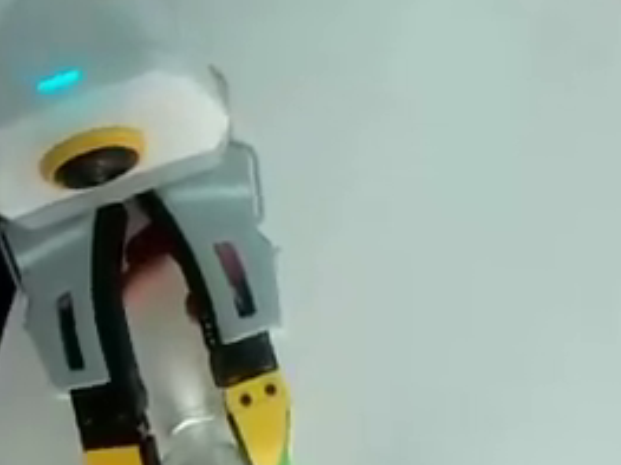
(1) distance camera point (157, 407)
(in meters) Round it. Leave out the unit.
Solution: 0.21
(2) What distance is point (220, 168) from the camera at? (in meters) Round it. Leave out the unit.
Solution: 0.16
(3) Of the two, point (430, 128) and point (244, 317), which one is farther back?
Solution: point (430, 128)
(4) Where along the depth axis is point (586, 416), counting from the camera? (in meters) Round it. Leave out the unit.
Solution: 0.26
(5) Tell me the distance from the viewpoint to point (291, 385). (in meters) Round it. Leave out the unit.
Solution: 0.23
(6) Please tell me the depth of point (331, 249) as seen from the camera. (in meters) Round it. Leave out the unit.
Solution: 0.24
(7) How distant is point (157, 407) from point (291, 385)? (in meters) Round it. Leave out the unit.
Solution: 0.06
